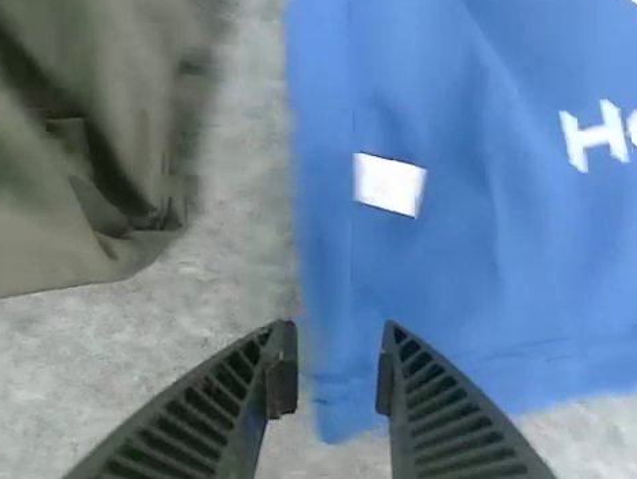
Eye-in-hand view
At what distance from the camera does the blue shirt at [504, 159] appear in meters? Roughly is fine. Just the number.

0.18

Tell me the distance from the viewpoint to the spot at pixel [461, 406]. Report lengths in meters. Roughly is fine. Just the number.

0.10

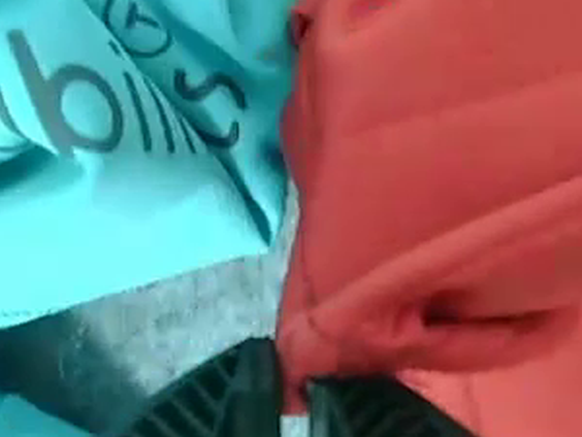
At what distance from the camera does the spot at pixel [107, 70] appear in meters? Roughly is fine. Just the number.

0.11

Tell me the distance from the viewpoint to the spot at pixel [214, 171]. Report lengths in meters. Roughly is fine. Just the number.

0.13

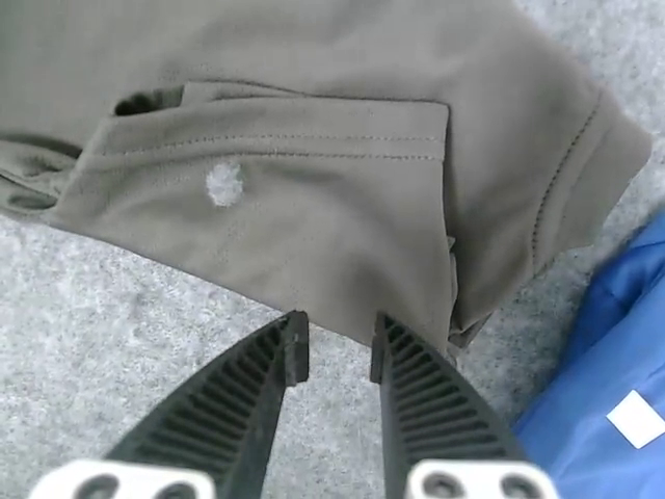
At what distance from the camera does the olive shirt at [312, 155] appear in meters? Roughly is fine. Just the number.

0.16

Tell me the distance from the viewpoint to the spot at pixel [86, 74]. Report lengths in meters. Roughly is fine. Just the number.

0.16

